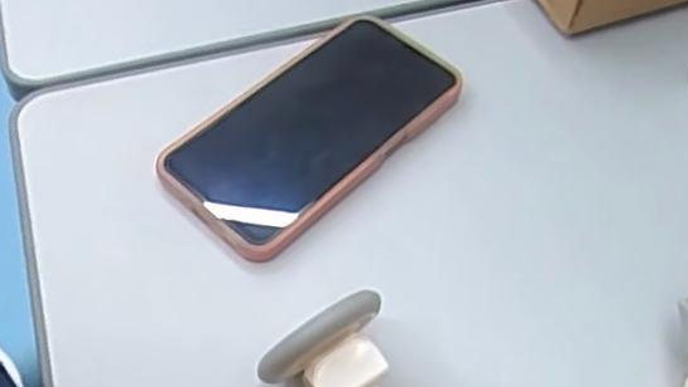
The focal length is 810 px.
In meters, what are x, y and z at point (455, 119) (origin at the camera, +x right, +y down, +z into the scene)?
(0.063, -0.042, 0.459)

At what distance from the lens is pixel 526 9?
516 millimetres

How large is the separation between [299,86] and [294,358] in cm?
18.3

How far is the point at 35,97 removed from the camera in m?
0.447

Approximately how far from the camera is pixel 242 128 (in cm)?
43.5

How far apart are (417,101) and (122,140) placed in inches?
7.10

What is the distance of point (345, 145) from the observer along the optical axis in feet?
1.398

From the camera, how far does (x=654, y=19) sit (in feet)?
1.694

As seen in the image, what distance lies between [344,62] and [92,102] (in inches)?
5.89

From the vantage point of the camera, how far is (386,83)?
456 millimetres

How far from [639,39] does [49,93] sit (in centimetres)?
36.0

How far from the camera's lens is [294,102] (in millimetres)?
447

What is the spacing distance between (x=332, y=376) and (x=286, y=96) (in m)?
0.182

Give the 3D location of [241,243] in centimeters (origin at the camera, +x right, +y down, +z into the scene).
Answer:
(-5.0, 2.4, 39.4)

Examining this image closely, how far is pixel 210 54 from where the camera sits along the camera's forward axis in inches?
18.58

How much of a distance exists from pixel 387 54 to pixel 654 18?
0.595 ft

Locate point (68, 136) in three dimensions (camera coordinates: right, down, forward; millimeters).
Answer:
(-163, -34, 469)

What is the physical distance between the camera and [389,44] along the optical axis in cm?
47.5
